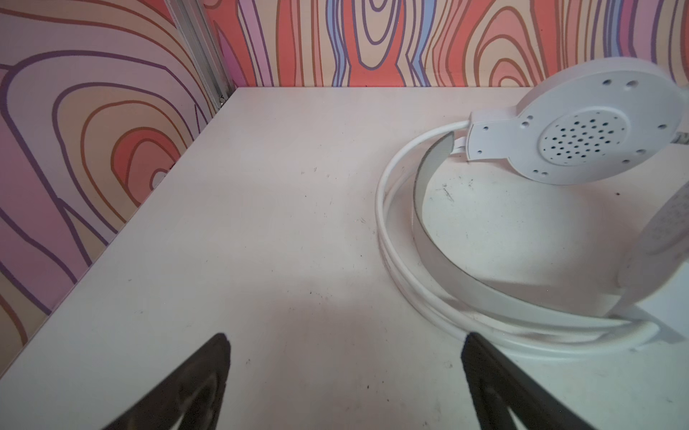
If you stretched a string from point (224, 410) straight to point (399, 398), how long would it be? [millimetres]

103 millimeters

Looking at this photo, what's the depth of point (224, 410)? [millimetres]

142 millimeters

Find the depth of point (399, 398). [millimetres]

139 millimeters

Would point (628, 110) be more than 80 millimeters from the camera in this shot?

yes

